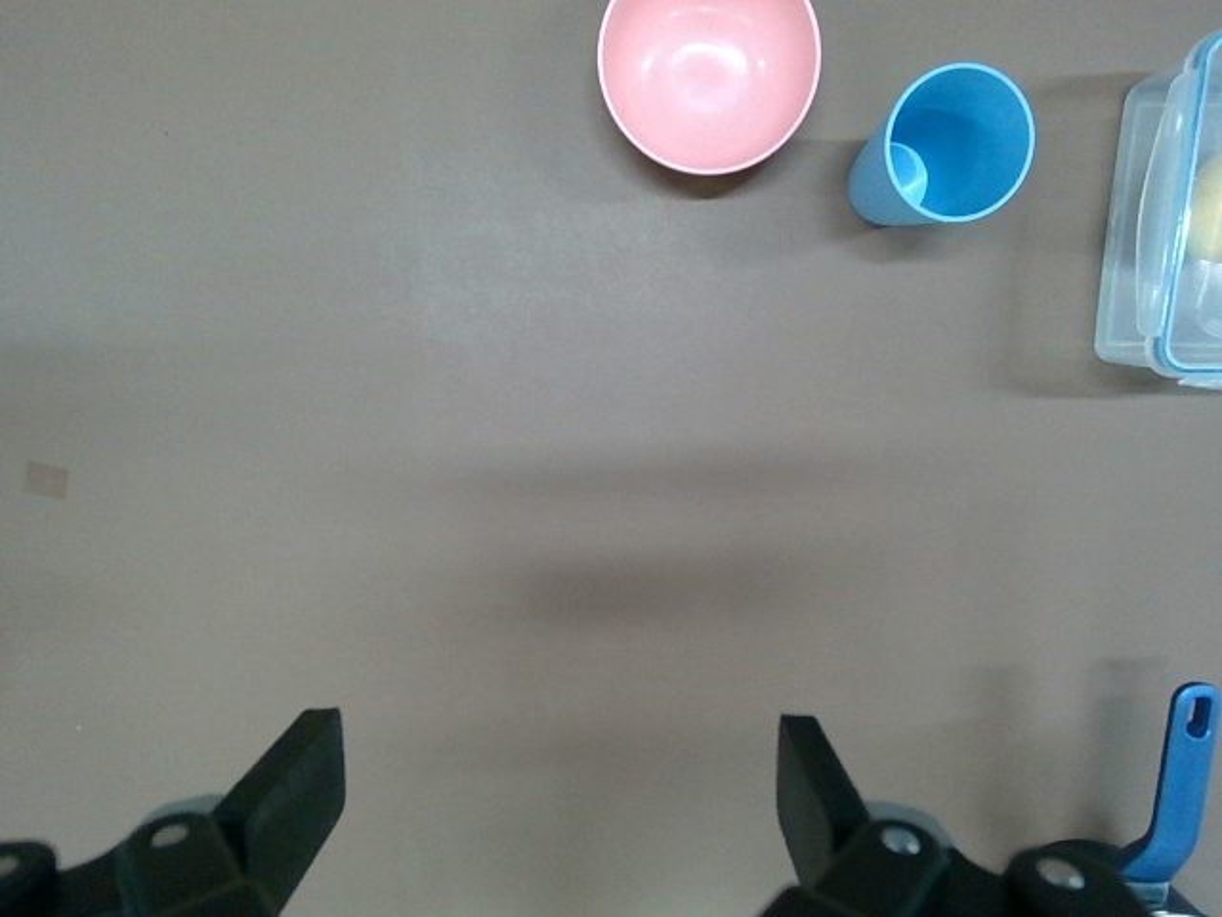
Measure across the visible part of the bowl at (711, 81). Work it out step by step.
Physical size ≈ 13.0 cm
Edge pixels: (602, 87), (816, 87)
Apparent size = 816 − 602 = 214 px
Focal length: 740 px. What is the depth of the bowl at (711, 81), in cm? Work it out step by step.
Distance = focal length × physical size / apparent size = 740 × 13.0 / 214 = 45.0 cm
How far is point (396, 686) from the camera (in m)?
0.560
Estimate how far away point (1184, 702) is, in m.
0.473
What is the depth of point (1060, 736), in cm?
57.7
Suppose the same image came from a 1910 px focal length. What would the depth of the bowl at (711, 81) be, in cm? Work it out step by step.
Distance = focal length × physical size / apparent size = 1910 × 13.0 / 214 = 116.0 cm
